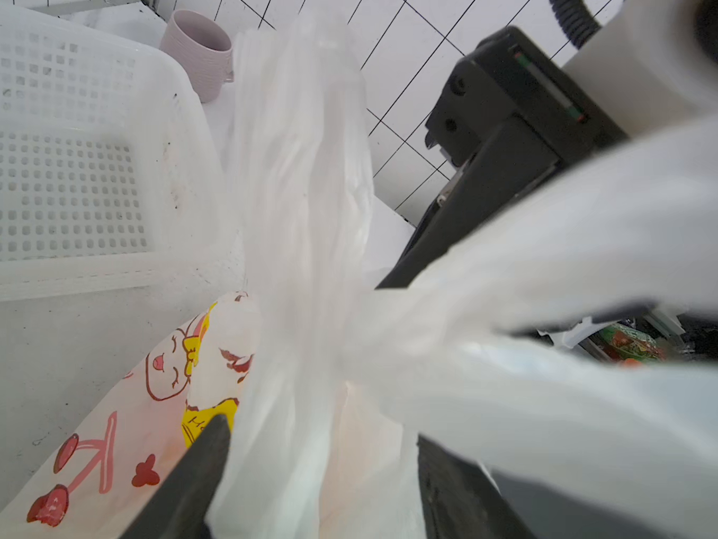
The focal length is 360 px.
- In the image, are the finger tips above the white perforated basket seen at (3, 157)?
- No
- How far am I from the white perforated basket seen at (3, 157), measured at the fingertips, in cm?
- Around 41.0 centimetres
